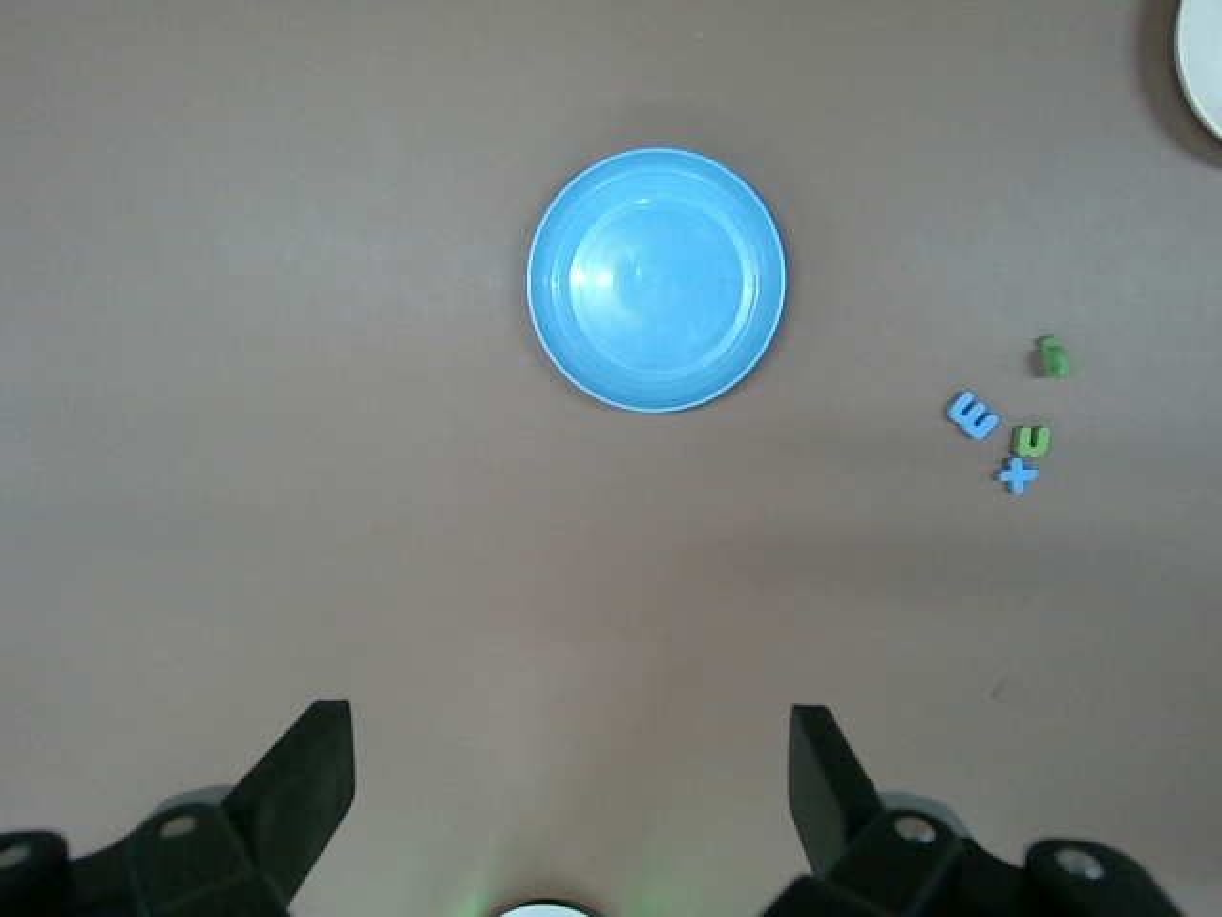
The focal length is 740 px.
How far away does the blue plate sit from the point where this was shot? In centimetres, please. A rough figure will do.
59
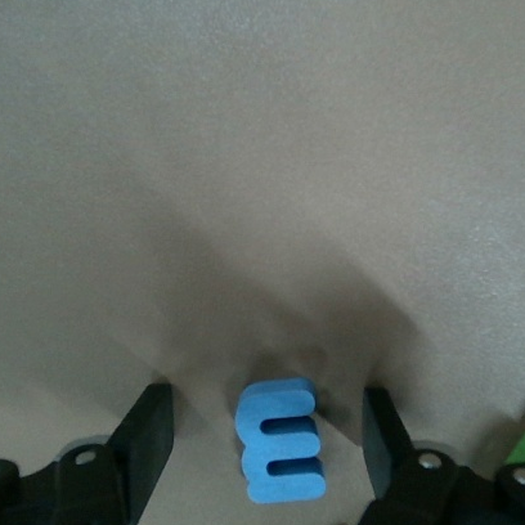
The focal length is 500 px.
How far away does the small blue toy letter sit from the point where this was shot? In centimetres, please. A rough figure will do.
15
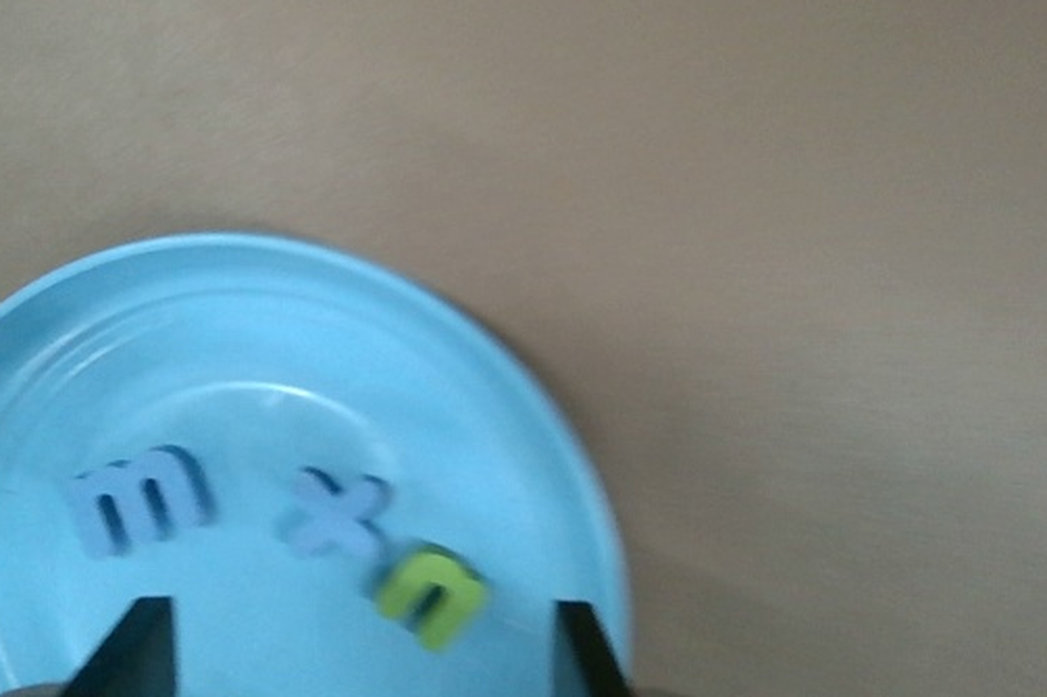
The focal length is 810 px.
How far away does the small blue toy letter at x=125, y=502 sit from the point where this was shot? In centimetres, please. A rough figure will do.
22
